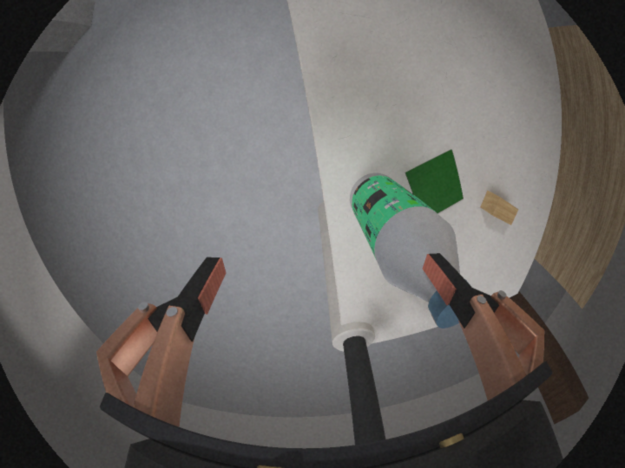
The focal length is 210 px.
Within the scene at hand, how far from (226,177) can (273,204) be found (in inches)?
10.06

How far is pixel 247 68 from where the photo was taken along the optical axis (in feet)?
2.173

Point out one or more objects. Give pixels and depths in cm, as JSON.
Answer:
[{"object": "bottle", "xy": [404, 238], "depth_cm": 12.9}, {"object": "block", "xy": [499, 207], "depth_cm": 23.0}, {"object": "tile", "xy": [437, 182], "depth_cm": 24.5}]

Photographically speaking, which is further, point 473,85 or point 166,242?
point 166,242

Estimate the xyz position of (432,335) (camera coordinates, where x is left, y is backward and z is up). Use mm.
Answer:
(-1155, -1625, -980)

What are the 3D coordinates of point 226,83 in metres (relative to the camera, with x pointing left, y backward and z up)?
(0.367, -0.687, 0.646)

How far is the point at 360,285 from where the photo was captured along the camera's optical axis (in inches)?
13.06

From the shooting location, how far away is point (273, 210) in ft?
3.236

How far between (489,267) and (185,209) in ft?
4.068

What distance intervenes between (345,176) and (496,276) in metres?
0.431

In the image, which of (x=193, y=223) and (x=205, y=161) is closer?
(x=205, y=161)

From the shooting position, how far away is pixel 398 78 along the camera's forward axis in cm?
18.4

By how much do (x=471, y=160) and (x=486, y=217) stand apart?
113mm

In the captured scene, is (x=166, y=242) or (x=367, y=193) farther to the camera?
(x=166, y=242)

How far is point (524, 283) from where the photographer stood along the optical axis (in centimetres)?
141.5

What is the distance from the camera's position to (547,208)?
0.263 meters

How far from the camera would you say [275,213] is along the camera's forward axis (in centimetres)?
99.5

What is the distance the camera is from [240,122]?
30.74 inches
